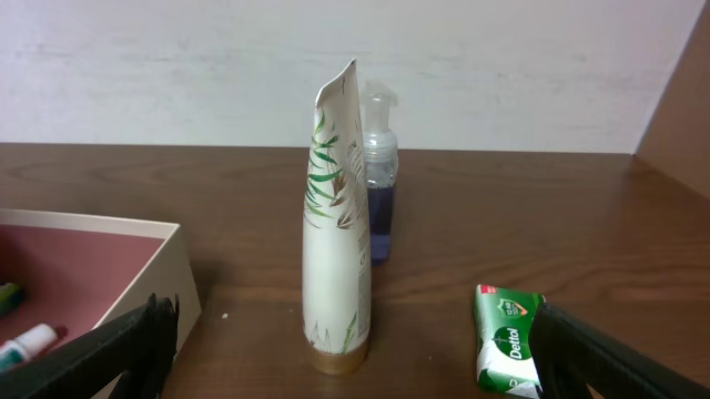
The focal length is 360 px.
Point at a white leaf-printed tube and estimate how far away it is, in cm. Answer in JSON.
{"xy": [336, 227], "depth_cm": 20.1}
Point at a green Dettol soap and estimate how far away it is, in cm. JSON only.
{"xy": [506, 306], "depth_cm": 29.0}
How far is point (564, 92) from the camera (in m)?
0.580
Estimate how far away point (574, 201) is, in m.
0.493
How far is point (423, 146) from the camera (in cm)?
61.9
